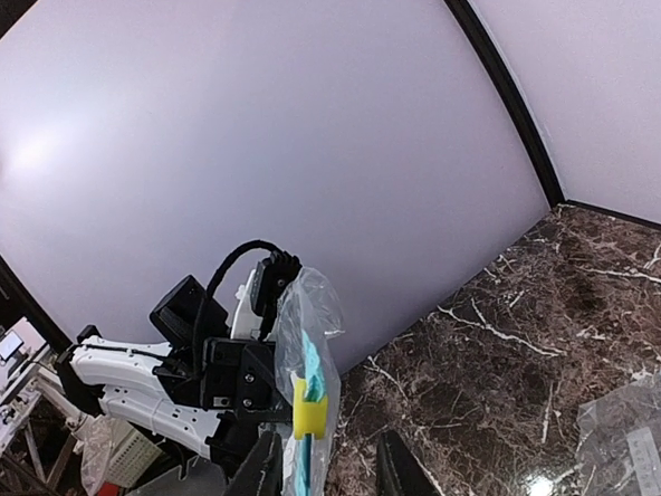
Distance of point x=496, y=264 from the lens, in cm? Answer in JSON. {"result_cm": 68.8}
Estimate the camera's range to point x=140, y=310. Measure in cm. Answer in JSON. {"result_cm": 64.2}
Is the camera closer to point x=630, y=80 than to point x=98, y=335? Answer in JSON. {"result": true}
Tell me how far into the scene point x=276, y=83 sits, measured from the camera. Measure in cm. Answer in JSON. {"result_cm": 59.8}
Distance of point x=604, y=126 from the lens, in cm? Answer in JSON. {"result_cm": 50.0}
Point x=595, y=460 — depth, in cm? Answer in JSON. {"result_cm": 29.3}
Point x=595, y=460 is how far from point x=630, y=80, in cm? Answer in JSON. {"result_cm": 49.5}
